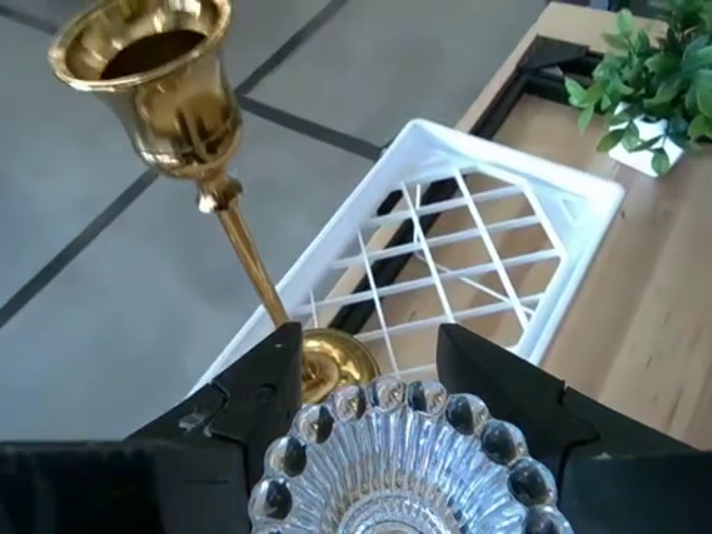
How much is the distance from the gold holder located at x=184, y=134 to the spot at pixel x=8, y=143?
A. 511 cm
B. 255 cm
B
Between the gold holder located at x=184, y=134 and the spot at pixel x=88, y=236, which is further from where the shot was taken?
A. the spot at pixel x=88, y=236
B. the gold holder located at x=184, y=134
A
Which object has the greater depth, the spot at pixel x=278, y=422 or the spot at pixel x=49, y=356?
A. the spot at pixel x=49, y=356
B. the spot at pixel x=278, y=422
A
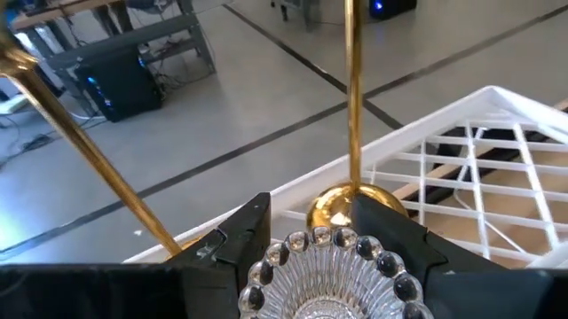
How much is the distance from the spot at pixel x=386, y=15 to the spot at pixel x=48, y=47?
A. 67 cm
B. 146 cm
C. 31 cm
D. 320 cm
D
Between the spot at pixel x=60, y=121 and the spot at pixel x=139, y=121, which is further from where the shot was taken?
A. the spot at pixel x=139, y=121
B. the spot at pixel x=60, y=121
A
Which object has the greater depth, the spot at pixel x=48, y=47 or the spot at pixel x=240, y=21?
A. the spot at pixel x=48, y=47
B. the spot at pixel x=240, y=21
B
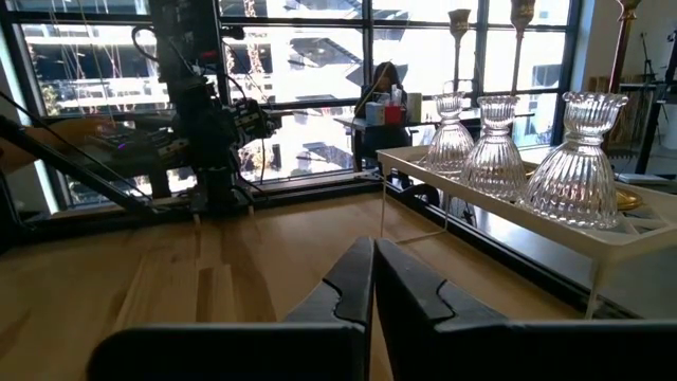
How much is the distance from the spot at pixel x=333, y=150 to the spot at pixel x=78, y=64?
A. 165 cm
B. 375 cm
C. 249 cm
C
Between the spot at pixel x=530, y=213 and the spot at pixel x=532, y=59, which is further from where the shot was taken?
A. the spot at pixel x=532, y=59
B. the spot at pixel x=530, y=213
A
Which object has the greater depth, the spot at pixel x=333, y=150 or the spot at pixel x=362, y=308?
A. the spot at pixel x=362, y=308
B. the spot at pixel x=333, y=150
B
